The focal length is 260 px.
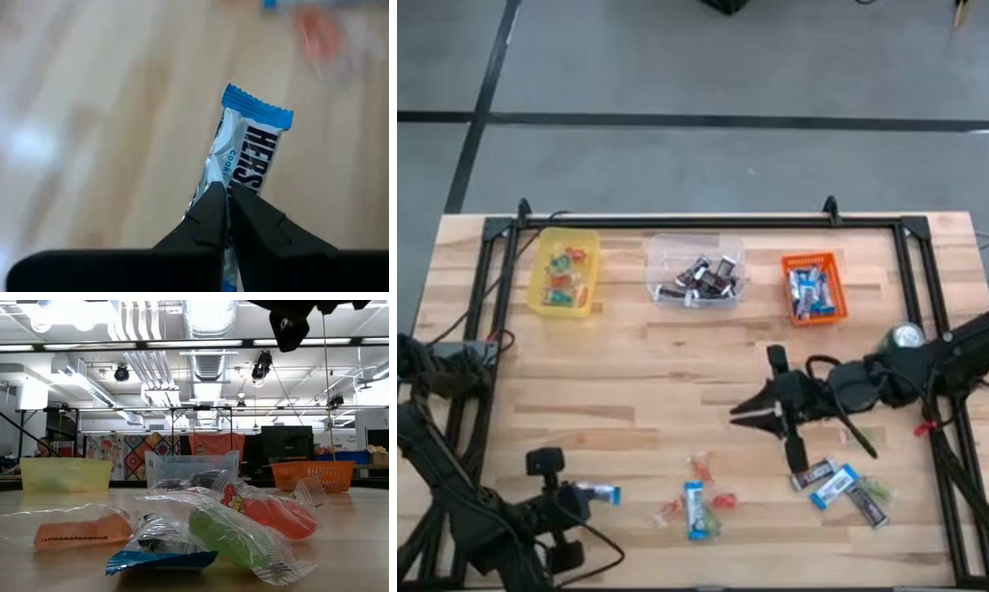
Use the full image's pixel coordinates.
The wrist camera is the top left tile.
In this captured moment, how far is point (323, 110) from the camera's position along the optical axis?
0.162 metres

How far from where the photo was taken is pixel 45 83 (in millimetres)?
246

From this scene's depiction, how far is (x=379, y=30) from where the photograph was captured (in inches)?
6.57

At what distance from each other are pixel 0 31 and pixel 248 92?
0.289 meters

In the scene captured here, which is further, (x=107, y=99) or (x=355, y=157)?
(x=107, y=99)

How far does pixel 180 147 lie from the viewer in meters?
0.184

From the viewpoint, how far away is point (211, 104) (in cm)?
18.7

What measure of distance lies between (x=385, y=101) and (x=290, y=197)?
0.082 m

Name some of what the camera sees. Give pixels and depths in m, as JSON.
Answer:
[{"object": "blue-and-white bar", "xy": [251, 150], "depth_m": 0.109}]

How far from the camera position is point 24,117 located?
0.240 meters

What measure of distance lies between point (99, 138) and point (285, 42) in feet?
0.513

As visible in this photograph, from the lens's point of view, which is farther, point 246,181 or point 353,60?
point 353,60

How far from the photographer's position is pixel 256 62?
0.187m

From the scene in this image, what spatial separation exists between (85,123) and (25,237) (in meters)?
0.096

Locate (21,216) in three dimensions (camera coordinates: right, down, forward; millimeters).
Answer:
(-133, 55, 205)

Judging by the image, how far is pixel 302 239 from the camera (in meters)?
0.061

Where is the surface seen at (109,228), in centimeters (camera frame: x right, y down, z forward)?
(-5.8, 5.6, 18.0)

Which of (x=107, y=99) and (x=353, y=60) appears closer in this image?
(x=353, y=60)
